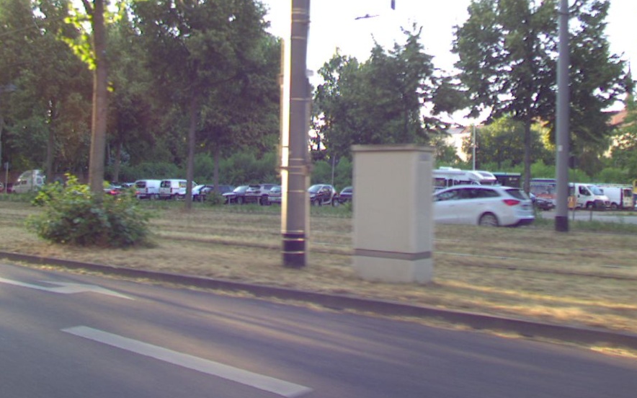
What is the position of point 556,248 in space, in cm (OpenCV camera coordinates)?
(523, 105, 1590)

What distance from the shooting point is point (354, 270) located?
436 inches

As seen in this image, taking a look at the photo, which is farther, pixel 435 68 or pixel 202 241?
pixel 435 68

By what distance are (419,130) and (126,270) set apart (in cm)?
1317

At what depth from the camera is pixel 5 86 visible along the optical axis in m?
34.0

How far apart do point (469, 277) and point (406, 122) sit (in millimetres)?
11942

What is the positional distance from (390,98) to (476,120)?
415 inches

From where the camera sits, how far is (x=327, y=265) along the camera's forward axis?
11.8 meters

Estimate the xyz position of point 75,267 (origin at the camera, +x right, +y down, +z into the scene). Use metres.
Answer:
(-3.70, 1.02, 11.00)

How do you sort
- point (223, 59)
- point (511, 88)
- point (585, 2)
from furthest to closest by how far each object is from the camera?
point (511, 88)
point (585, 2)
point (223, 59)

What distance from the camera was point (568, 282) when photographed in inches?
391

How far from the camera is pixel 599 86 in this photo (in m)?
28.1

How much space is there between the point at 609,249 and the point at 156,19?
661 inches

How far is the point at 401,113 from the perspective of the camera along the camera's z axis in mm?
21873

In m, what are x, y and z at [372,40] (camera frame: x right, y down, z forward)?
(1.58, -4.54, 20.84)

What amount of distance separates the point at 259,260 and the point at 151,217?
2.26m

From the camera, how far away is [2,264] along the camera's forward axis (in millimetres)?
12092

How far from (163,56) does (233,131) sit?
17120mm

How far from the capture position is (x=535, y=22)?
28.0 metres

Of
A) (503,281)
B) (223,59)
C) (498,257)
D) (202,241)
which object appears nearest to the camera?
(503,281)

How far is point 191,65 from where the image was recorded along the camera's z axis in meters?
28.1

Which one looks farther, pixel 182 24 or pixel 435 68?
pixel 182 24

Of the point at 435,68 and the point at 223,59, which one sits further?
the point at 223,59
